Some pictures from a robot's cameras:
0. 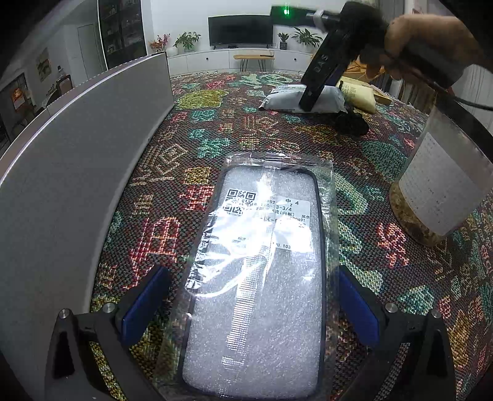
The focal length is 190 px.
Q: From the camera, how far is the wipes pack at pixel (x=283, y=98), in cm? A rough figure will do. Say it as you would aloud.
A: twenty-five centimetres
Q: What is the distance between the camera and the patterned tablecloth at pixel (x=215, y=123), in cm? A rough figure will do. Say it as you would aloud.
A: twenty-four centimetres
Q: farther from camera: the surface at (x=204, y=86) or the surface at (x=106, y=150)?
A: the surface at (x=204, y=86)
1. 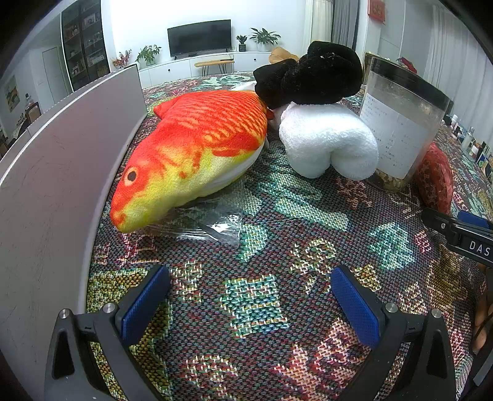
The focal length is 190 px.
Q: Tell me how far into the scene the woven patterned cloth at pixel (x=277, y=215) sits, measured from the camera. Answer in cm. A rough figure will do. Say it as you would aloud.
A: sixteen centimetres
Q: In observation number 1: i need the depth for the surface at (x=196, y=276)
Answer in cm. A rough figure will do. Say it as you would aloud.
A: thirteen centimetres
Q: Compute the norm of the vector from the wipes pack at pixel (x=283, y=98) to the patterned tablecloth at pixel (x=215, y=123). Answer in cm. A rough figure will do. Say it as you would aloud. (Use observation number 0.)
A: eleven centimetres
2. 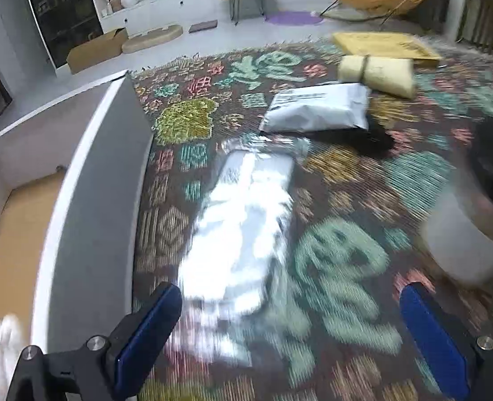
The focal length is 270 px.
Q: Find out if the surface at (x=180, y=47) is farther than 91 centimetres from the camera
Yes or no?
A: yes
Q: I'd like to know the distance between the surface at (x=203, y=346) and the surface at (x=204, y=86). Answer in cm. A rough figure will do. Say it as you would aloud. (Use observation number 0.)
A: forty-six centimetres
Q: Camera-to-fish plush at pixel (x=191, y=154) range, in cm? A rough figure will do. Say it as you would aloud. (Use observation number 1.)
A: eleven centimetres
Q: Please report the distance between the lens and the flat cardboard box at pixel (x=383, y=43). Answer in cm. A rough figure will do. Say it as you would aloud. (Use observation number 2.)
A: forty-two centimetres
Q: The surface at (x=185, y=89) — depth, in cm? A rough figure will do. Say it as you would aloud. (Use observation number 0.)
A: thirty-five centimetres
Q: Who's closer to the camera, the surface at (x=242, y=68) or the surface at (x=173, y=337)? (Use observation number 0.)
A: the surface at (x=173, y=337)
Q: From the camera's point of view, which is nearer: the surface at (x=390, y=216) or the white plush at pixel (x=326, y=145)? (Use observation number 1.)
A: the white plush at pixel (x=326, y=145)
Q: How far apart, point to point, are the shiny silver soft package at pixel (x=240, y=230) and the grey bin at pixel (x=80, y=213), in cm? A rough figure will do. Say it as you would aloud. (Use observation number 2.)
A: fifteen centimetres
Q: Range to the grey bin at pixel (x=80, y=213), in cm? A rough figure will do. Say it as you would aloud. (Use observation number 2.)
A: nineteen centimetres
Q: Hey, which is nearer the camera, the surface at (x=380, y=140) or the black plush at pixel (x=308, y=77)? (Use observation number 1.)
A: the black plush at pixel (x=308, y=77)
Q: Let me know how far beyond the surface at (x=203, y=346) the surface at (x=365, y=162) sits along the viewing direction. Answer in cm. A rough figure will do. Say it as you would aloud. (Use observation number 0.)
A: eleven centimetres
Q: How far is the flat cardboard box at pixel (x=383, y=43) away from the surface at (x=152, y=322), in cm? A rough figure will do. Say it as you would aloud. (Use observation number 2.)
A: fifty-six centimetres
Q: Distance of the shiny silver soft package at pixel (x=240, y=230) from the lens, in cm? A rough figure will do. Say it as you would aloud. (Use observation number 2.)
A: twenty-seven centimetres
